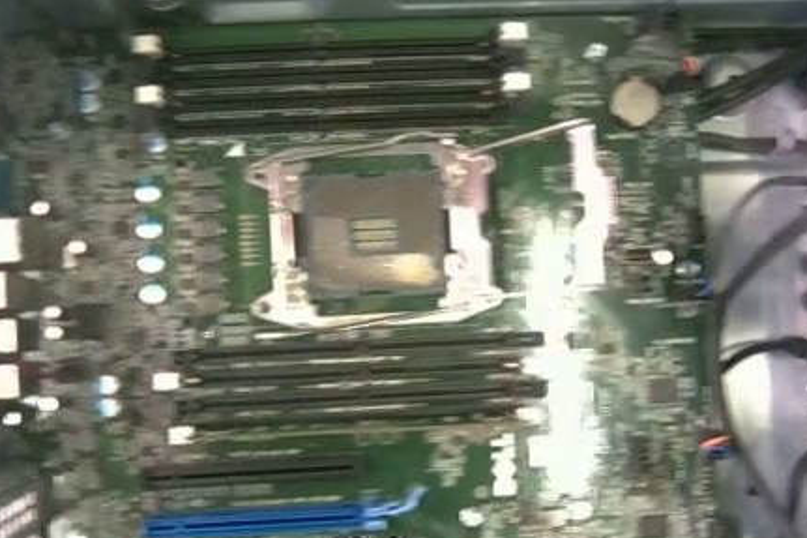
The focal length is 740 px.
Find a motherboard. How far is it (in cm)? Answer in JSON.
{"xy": [366, 278], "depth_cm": 30.8}
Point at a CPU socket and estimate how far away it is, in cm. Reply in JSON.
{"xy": [379, 240], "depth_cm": 30.8}
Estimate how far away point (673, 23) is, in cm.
31.3
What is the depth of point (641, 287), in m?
0.31
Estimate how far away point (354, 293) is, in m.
0.31
